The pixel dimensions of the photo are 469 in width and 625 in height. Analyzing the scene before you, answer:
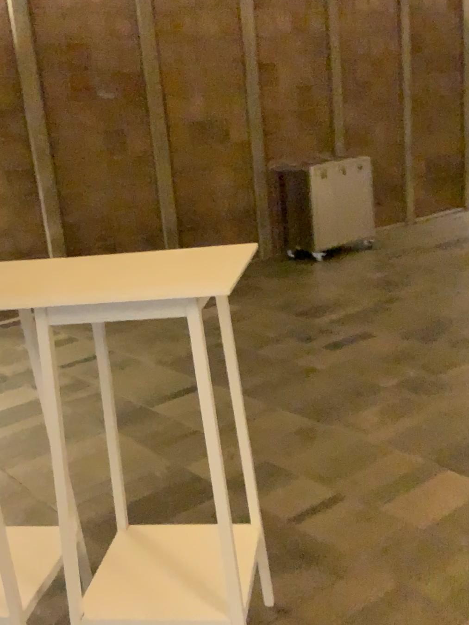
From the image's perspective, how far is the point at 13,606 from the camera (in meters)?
2.01

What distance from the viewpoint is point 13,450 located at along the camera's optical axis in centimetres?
368

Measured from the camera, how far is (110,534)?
2.81 meters

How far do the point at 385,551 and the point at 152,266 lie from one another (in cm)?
141

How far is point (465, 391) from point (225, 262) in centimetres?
253

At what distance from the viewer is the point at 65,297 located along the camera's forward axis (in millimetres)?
1762

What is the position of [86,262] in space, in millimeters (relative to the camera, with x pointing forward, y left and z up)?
(2103, 420, 141)

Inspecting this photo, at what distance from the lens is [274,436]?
3.69 metres

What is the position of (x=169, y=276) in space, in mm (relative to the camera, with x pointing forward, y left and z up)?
(1848, 161, 89)

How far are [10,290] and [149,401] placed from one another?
2532 millimetres

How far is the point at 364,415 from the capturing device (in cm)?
383

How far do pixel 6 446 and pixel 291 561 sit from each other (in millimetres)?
1713

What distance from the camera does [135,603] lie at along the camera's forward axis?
6.53 feet

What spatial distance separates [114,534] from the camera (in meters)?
2.67

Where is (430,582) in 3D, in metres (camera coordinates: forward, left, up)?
(2.45, -0.64, -0.89)

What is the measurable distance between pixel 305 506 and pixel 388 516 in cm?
33

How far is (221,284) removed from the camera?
1.83m
